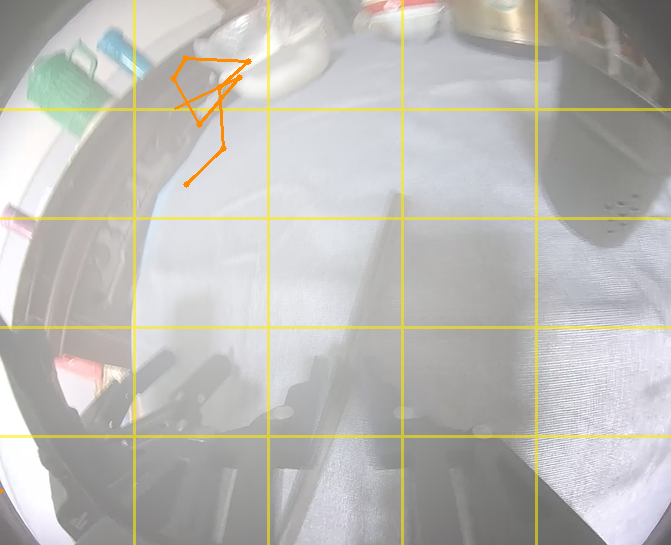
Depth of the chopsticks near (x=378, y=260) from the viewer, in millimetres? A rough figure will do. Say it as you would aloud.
One hundred thirty-four millimetres
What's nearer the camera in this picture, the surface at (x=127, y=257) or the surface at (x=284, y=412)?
The surface at (x=284, y=412)
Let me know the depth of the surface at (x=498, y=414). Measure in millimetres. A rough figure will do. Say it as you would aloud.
Eighty-nine millimetres
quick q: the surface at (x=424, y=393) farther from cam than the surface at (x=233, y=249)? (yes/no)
No
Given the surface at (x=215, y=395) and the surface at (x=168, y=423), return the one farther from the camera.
The surface at (x=215, y=395)
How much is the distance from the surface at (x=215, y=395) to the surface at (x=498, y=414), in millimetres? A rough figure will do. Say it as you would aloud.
One hundred seventy millimetres
